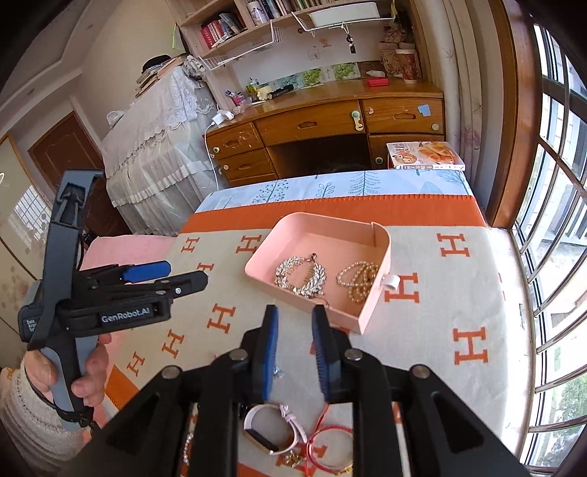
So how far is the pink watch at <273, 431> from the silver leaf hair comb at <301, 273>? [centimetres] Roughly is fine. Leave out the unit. 22
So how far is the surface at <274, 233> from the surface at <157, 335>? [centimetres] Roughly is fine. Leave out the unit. 30
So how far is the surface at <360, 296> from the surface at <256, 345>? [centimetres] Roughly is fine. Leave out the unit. 21
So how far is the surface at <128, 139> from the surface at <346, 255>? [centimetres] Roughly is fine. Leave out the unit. 190
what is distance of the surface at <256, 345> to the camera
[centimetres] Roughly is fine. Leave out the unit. 8
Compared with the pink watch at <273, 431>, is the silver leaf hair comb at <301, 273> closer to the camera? no
